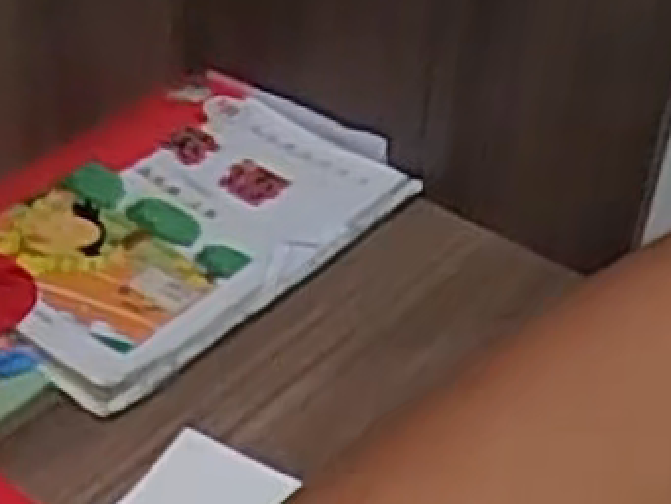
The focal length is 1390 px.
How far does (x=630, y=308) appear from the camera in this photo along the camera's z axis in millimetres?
336

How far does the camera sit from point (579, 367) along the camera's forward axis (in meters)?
0.329

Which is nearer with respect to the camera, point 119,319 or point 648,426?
point 648,426

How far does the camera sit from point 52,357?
720 millimetres

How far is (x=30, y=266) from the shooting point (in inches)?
29.82

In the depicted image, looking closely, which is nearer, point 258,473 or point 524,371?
point 524,371

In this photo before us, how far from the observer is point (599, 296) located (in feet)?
1.124

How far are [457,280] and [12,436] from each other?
26.2 centimetres

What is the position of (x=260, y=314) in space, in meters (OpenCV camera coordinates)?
(-0.041, 0.034, 0.757)

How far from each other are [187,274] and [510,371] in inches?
18.06

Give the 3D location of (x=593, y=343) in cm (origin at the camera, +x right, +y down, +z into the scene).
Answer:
(6.0, 2.1, 33.2)

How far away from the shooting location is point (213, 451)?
27.14 inches

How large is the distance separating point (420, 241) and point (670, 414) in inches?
19.40

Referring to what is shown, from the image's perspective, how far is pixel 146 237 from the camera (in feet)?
2.601

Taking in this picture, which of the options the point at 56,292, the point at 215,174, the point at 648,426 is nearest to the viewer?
the point at 648,426

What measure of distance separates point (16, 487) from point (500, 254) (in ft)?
1.025

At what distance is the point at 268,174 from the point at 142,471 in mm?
244

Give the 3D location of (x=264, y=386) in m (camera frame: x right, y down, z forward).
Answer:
(-0.037, 0.070, 0.727)

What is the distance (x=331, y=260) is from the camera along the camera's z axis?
79.9 centimetres

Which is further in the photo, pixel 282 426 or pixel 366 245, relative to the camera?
pixel 366 245

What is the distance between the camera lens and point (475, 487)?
0.328 metres

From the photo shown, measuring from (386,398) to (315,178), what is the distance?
17.3 centimetres

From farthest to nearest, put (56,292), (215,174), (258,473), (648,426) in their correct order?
(215,174), (56,292), (258,473), (648,426)
